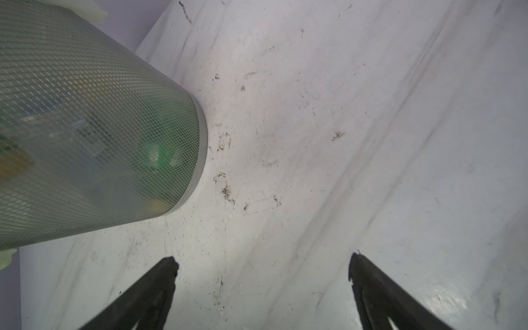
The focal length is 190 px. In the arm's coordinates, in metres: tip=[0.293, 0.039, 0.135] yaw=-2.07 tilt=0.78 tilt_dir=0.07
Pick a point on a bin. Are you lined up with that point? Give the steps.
Bin: pixel (99, 128)
Spot straight below the gripper: (314, 229)
Gap right in the picture ≈ -0.152 m
Gap up in the picture ≈ 0.086 m
Picture right, in the arm's axes = (cos(yaw), sin(yaw)) = (cos(-2.07), sin(-2.07)) = (-0.479, -0.878)
Picture up, in the arm's axes = (-sin(yaw), cos(yaw)) = (0.878, -0.479)
Move = gap right × picture right + gap up × picture up = -0.152 × (-0.479, -0.878) + 0.086 × (0.878, -0.479) = (0.148, 0.092) m
Target = tip + move = (0.293, 0.039) + (0.148, 0.092) = (0.441, 0.131) m
Distance to move = √(0.148² + 0.092²) = 0.174 m
Lined up (within 0.02 m)? 0.174 ≥ 0.02, so no
